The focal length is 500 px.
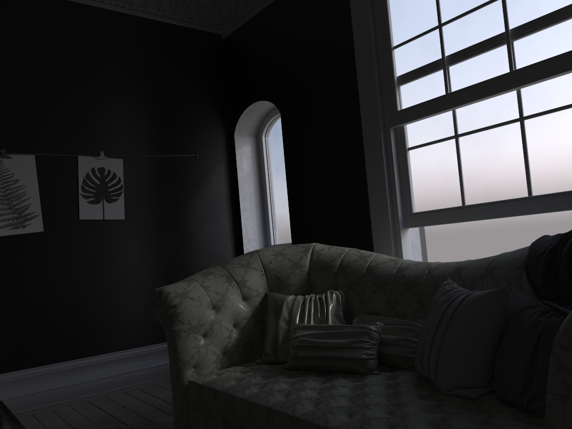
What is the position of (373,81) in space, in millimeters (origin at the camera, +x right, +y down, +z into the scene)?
(630, -963, 3649)

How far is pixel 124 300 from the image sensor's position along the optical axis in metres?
4.57

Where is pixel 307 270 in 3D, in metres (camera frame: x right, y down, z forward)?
(0.14, 0.37, 3.28)

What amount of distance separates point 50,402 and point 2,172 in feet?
6.30

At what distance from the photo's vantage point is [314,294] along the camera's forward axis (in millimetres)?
3240

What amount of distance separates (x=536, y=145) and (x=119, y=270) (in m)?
3.53

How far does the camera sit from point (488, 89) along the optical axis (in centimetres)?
298

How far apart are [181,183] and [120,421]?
2348mm

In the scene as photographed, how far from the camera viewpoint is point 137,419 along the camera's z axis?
3.53 meters

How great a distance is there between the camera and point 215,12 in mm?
5489

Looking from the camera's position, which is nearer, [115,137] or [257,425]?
[257,425]

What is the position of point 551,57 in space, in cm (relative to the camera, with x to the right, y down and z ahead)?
(142, -84, 270)

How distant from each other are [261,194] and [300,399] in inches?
139

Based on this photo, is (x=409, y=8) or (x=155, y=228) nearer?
(x=409, y=8)

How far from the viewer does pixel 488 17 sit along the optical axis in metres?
3.00

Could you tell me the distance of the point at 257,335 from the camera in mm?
3144

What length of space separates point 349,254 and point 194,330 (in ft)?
3.55

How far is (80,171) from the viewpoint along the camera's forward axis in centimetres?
445

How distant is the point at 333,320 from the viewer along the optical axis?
292 cm

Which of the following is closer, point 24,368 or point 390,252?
point 390,252

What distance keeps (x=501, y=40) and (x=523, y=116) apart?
0.46 meters

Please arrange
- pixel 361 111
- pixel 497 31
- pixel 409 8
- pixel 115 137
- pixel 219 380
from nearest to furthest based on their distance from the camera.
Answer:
pixel 219 380
pixel 497 31
pixel 409 8
pixel 361 111
pixel 115 137

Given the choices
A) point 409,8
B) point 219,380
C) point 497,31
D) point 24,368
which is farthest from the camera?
point 24,368
